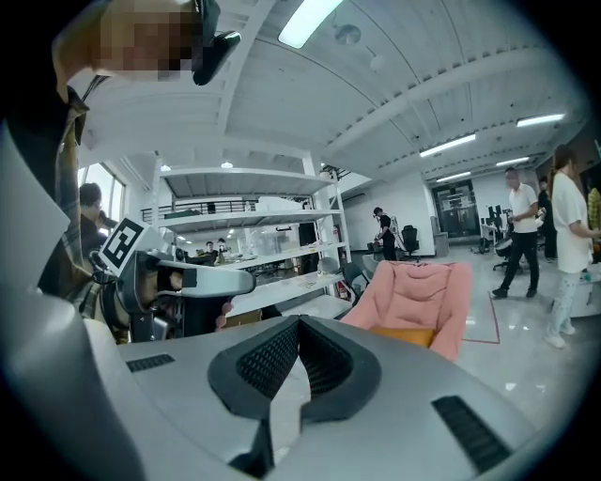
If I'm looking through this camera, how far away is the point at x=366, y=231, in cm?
513.3 cm
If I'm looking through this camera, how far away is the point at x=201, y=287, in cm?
12.3 cm
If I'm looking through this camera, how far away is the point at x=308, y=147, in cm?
224.2 cm
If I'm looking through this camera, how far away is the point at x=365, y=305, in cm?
85.0 cm
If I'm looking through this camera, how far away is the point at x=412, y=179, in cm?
366.7 cm
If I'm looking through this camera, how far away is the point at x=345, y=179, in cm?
451.0 cm
